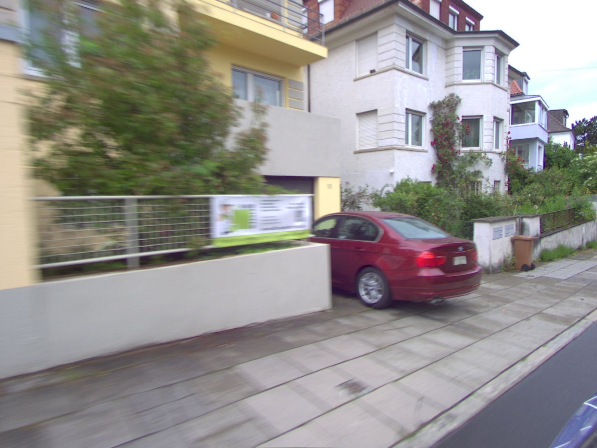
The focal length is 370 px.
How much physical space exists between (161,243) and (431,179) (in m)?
15.0

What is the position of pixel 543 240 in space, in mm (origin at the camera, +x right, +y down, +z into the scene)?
(7899, 509, 11952)

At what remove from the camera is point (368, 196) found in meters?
13.5

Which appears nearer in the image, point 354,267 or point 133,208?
point 133,208

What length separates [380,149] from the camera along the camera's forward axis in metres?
15.3

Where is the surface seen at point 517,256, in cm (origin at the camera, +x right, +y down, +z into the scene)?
(592, 85, 1002)

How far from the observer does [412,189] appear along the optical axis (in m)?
12.6

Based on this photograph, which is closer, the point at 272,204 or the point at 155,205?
the point at 155,205

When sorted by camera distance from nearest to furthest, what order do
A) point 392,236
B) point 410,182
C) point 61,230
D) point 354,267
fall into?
1. point 61,230
2. point 392,236
3. point 354,267
4. point 410,182

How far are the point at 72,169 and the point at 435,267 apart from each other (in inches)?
188

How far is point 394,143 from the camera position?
14.8m

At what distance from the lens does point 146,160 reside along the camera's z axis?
392cm

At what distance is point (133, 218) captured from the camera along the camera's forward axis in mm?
3755

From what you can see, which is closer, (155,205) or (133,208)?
(133,208)

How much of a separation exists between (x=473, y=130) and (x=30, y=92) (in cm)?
1776

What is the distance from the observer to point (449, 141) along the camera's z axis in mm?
16868

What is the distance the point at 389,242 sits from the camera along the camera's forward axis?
5442 mm

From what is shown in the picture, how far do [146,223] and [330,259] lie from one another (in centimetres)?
325

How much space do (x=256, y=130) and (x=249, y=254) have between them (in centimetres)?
173

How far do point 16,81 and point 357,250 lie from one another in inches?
179

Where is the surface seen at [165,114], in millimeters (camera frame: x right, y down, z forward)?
(-1364, -1082, 3778)

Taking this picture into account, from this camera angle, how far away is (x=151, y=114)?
385cm

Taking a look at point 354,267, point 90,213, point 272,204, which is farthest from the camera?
point 354,267
